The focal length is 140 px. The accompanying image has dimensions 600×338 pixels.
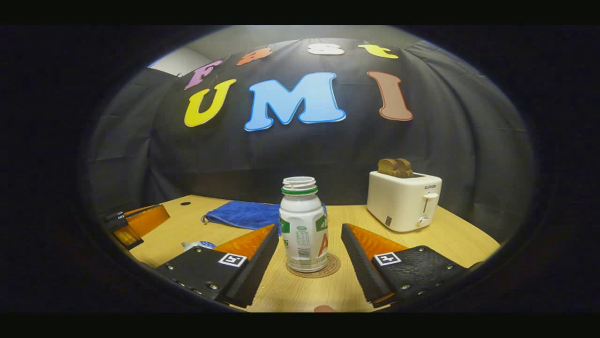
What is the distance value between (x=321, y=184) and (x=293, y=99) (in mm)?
343

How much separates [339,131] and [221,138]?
460 millimetres

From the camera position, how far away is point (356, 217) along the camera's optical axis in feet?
1.202

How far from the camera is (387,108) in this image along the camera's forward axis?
0.350 meters

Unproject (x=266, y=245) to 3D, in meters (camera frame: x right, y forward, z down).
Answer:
(-0.027, 0.100, 0.059)

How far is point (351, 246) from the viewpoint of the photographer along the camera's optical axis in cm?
10.3

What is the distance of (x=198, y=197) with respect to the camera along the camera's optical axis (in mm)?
528

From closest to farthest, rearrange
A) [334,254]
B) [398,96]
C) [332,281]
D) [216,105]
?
[332,281], [334,254], [398,96], [216,105]

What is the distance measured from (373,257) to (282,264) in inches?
7.16

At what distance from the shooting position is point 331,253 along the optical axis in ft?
0.730

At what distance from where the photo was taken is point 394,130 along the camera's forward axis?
36.8 cm

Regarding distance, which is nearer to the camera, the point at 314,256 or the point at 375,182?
the point at 314,256

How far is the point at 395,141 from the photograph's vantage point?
1.236 ft

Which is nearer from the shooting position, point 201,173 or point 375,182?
point 375,182

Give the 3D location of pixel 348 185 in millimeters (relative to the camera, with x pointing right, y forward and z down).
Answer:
(159, 453, 18)

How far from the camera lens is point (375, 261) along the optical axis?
6.3cm

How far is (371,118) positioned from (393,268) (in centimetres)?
47.2

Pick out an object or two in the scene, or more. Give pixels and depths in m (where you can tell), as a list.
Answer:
- coaster [330, 268]: 0.181 m
- bottle [303, 225]: 0.151 m
- towel [243, 214]
- toaster [404, 201]: 0.222 m
